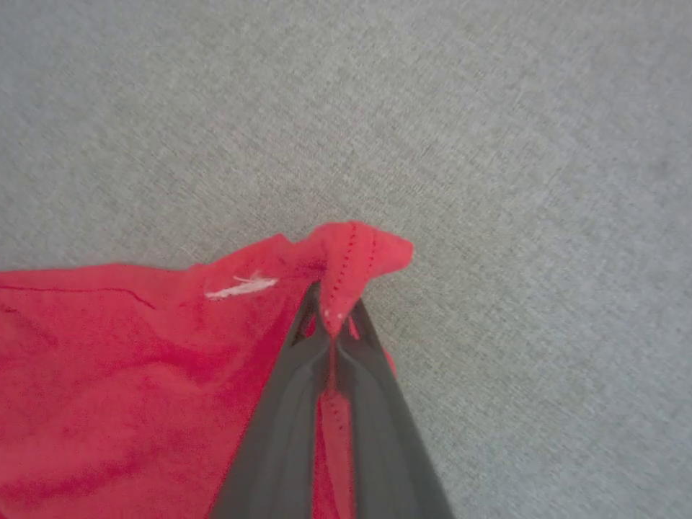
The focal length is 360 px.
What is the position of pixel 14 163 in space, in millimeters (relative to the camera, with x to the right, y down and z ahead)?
(-140, -41, 136)

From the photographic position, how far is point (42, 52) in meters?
0.138

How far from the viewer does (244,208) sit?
0.455 feet

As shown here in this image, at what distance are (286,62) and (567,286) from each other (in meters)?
0.142

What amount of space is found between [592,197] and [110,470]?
0.210 metres

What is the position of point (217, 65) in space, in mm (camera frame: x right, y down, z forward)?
(-52, -79, 141)

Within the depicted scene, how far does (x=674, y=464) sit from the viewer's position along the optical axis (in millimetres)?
143

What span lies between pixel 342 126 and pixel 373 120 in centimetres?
1.3

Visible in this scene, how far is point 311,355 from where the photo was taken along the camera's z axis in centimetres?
7.7

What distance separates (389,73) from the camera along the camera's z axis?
14.4 centimetres

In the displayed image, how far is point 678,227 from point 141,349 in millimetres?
216

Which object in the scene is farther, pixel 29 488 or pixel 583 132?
pixel 583 132

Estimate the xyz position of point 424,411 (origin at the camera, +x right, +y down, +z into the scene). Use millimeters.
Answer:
(30, 59, 139)

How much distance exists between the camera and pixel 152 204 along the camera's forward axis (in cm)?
13.7

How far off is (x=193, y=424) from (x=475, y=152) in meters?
0.149

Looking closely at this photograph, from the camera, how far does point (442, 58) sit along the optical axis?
0.479 ft

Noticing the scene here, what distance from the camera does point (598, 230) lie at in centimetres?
14.6

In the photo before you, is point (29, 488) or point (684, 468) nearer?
point (29, 488)

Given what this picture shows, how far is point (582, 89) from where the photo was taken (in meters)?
0.150

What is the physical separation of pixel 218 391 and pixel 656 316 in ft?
0.562
